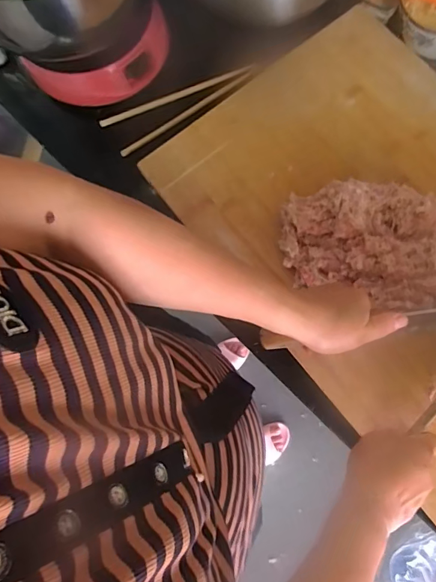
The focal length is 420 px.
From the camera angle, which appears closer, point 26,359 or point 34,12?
point 26,359

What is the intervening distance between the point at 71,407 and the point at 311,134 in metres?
0.46

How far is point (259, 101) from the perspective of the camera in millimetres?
562

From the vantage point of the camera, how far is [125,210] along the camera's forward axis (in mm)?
288

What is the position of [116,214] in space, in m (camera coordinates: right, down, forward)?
(-0.059, -0.048, 0.284)

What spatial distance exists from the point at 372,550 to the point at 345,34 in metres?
0.61

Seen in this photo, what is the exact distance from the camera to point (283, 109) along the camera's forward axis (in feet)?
1.81

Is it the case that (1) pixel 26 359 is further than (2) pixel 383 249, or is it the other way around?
(2) pixel 383 249

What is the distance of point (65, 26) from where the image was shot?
482 mm

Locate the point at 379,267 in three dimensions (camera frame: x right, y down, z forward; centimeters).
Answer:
(18.9, -2.6, 44.9)

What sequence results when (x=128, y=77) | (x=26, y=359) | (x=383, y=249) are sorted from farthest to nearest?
(x=128, y=77), (x=383, y=249), (x=26, y=359)

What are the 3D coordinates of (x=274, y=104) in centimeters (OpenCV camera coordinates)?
(8.4, -24.6, 55.6)

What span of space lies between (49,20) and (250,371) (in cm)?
90.7

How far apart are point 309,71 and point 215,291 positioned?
1.307 ft

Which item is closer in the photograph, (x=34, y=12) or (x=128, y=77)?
(x=34, y=12)

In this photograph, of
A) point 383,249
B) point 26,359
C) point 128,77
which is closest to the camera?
point 26,359

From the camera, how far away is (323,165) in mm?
527

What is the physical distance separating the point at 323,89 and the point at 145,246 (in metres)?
0.40

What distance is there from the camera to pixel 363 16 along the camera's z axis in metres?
0.57

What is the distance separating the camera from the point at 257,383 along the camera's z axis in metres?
1.17

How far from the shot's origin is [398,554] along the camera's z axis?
470 millimetres

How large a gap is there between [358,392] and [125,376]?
0.32 m

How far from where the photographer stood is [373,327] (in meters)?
0.35
